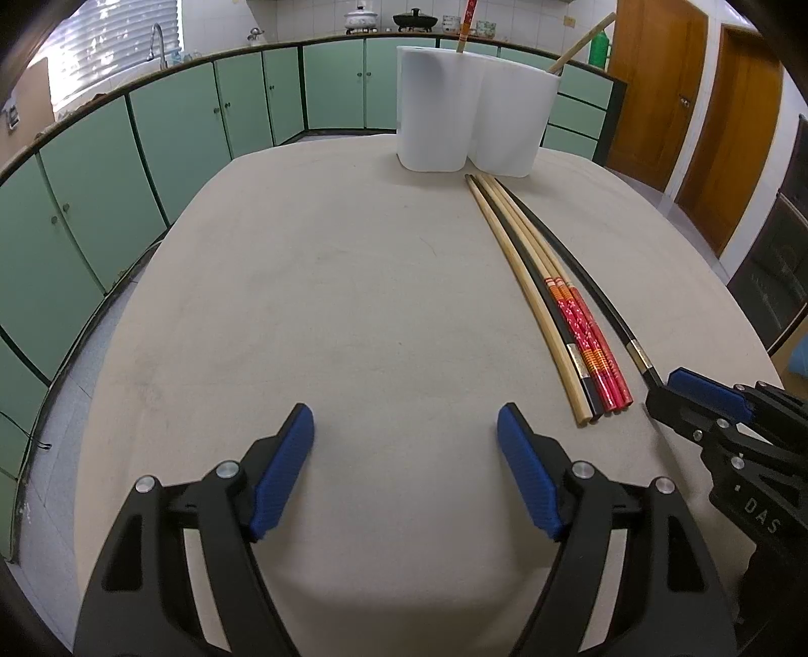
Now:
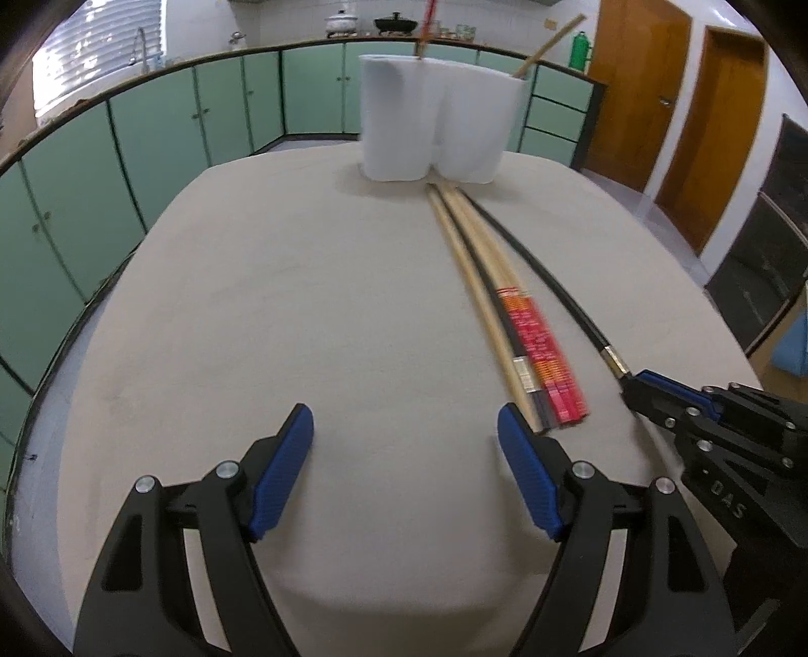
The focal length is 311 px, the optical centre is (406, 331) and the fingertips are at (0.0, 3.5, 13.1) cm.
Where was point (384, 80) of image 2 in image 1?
[423, 71]
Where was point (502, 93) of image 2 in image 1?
[539, 88]
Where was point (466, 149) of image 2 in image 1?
[502, 142]
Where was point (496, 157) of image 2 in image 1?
[533, 151]
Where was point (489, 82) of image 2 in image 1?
[526, 77]
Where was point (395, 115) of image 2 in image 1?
[434, 107]
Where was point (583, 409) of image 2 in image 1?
[627, 397]
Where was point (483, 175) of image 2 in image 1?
[519, 168]
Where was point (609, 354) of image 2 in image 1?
[634, 347]
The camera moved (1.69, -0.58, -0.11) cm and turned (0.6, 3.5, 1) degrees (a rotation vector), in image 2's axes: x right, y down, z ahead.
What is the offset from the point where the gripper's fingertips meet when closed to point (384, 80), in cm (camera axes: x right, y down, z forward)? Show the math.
Match in image 1: (423, 71)
Lens distortion: too large to triangulate
Depth: about 18.6 cm
Right of the camera: about -1.8 cm
Down from the camera: about -19.8 cm
From the fingertips = (right, down, depth) - fingertips = (-1.8, -19.8, 18.6) - (0.0, 3.5, 13.1) = (-1.8, -23.3, 5.5) cm
Between the fingers? no
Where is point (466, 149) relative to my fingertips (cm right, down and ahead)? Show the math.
Match in image 1: (502, 142)
Lens distortion: too large to triangulate
Depth: about 25.6 cm
Right of the camera: about 5.7 cm
Down from the camera: about -17.4 cm
From the fingertips = (right, down, depth) - fingertips = (5.7, -17.4, 25.6) - (0.0, 3.5, 13.1) = (5.7, -20.9, 12.5) cm
Between the fingers? no
